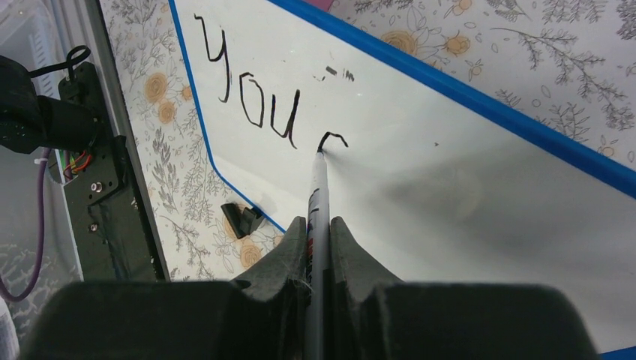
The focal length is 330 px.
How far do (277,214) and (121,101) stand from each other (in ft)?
1.020

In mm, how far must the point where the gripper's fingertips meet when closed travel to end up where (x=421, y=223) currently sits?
63

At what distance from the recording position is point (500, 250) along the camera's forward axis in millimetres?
150

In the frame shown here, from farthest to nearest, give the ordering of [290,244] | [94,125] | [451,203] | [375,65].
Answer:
[94,125]
[451,203]
[375,65]
[290,244]

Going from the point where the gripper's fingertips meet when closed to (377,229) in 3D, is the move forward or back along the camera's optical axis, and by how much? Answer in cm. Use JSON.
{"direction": "forward", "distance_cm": 6.3}

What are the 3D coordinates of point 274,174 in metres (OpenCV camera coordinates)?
(-0.037, -0.007, 0.254)

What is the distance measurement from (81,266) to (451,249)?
47.8 cm

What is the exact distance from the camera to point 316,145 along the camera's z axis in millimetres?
194

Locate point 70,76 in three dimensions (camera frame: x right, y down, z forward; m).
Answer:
(-0.354, -0.151, 0.453)

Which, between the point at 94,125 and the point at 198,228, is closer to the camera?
the point at 198,228

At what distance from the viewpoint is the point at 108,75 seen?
453 millimetres

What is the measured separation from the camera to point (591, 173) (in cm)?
10.3

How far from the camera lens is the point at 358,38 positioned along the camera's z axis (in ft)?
0.423

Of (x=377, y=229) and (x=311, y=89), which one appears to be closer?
(x=311, y=89)

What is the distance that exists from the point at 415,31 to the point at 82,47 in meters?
0.424

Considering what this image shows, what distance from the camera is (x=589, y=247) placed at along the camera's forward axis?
0.122 m

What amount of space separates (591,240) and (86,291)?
0.152m

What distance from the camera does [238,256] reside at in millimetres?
353

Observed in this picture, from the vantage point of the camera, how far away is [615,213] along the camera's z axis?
0.350ft

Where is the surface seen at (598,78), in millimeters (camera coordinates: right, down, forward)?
(217, -82, 251)

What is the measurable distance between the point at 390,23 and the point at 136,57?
34.0 cm

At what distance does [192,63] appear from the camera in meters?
0.227

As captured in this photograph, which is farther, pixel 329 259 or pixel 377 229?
pixel 377 229

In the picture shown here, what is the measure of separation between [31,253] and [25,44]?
33.9 cm

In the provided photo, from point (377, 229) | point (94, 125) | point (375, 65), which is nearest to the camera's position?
point (375, 65)

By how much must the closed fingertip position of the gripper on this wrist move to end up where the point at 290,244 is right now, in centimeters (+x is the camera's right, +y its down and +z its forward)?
(-0.9, 0.2, -4.3)

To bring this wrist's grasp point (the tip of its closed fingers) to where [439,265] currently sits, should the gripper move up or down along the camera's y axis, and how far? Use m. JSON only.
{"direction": "down", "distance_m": 0.030}
